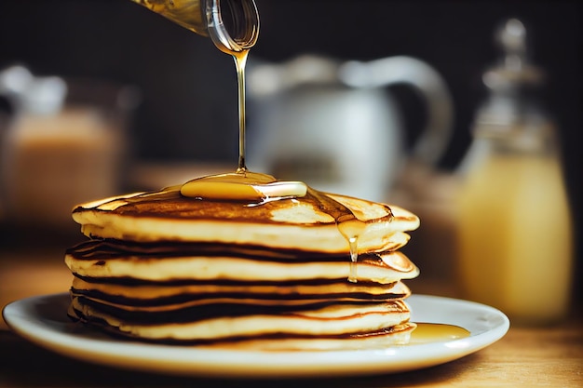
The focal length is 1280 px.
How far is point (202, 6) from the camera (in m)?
0.540
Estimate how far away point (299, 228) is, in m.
0.473
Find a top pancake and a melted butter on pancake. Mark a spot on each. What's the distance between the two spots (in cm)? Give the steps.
Top pancake: pixel (243, 221), depth ≈ 46.9 cm
Melted butter on pancake: pixel (242, 187), depth ≈ 49.5 cm
Gap across the image ≈ 1.3 cm
Depth gap = 49.5 - 46.9 = 2.6 cm
Distance = √(gap across the image² + depth gap²) = √(1.3² + 2.6²) = 2.9 cm
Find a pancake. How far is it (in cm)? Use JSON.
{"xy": [244, 270], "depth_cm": 46.5}
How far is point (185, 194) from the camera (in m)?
0.506
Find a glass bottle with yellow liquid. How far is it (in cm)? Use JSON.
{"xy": [516, 198], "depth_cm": 66.4}
